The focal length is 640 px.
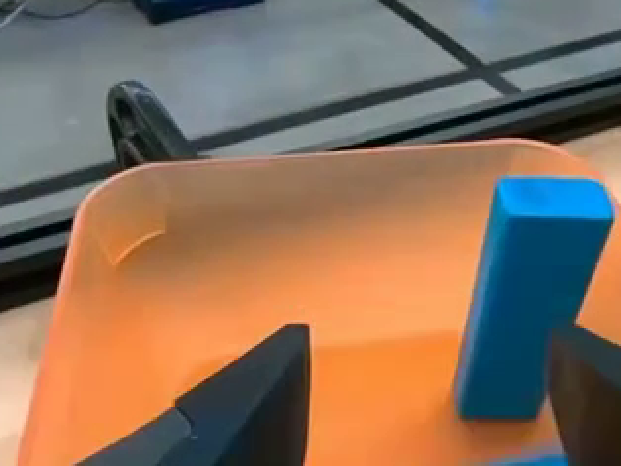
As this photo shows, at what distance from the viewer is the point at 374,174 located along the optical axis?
167 mm

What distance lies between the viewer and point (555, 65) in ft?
6.905

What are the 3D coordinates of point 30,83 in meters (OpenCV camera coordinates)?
(-0.872, -0.467, 2.087)

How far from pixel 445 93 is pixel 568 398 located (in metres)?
1.990

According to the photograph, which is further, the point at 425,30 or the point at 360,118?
the point at 425,30

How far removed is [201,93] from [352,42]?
0.594 m

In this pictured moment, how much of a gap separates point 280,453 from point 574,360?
1.72 inches

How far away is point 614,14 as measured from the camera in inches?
94.63

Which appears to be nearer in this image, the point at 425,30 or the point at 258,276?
the point at 258,276

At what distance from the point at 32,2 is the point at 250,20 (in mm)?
858

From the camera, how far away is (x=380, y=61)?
215.7cm

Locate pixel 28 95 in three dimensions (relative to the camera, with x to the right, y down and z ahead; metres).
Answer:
(-0.856, -0.420, 2.035)

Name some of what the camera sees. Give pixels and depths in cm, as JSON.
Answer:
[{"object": "orange tray", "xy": [150, 303], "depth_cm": 17.5}]

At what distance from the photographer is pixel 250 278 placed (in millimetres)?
182

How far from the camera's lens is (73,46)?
226.9 centimetres

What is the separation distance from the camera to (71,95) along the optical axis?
203.0 centimetres

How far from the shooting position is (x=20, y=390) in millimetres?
193

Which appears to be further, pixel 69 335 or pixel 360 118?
pixel 360 118
